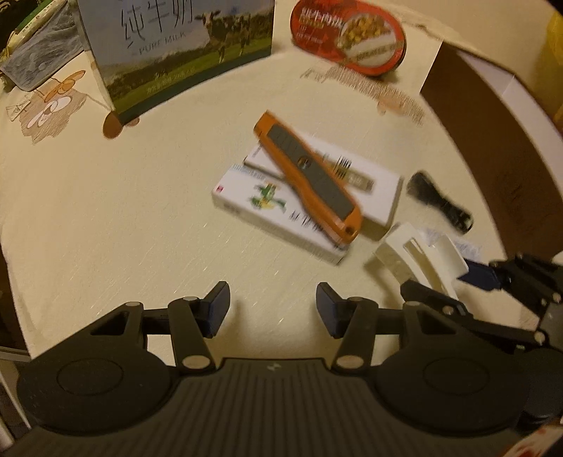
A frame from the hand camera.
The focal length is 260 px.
Compute the depth of the tablecloth seen at [106, 211] in camera coordinates. Use a full sentence.
As far as I can tell, the tablecloth seen at [106, 211] is 24.1 centimeters from the camera.

Compute the depth of point [303, 218] in camera coordinates. Use a full sentence.
As far as I can tell, point [303, 218] is 21.9 centimeters from the camera.

Compute the depth of point [229, 26] in camera coordinates. Use a full sentence.
As far as I can tell, point [229, 26] is 29.1 centimeters from the camera.

Compute the depth of point [118, 32] in camera coordinates. Use a full sentence.
As far as I can tell, point [118, 32] is 19.4 centimeters from the camera.

Compute the depth of point [284, 157] in camera coordinates. Use a full sentence.
As far as I can tell, point [284, 157] is 21.5 centimeters from the camera.

Compute the depth of point [85, 288] in camera coordinates. Use a full sentence.
As far as I can tell, point [85, 288] is 20.3 centimeters from the camera.

Estimate the real-world distance between the tablecloth seen at [106, 211] and point [303, 218]. Use a full sentence.
The estimated distance from point [303, 218] to the tablecloth seen at [106, 211] is 20.6 centimeters.

What's the camera's distance to point [327, 253]? Use a full sentence.
From where the picture was taken, point [327, 253] is about 21.5 centimeters away.

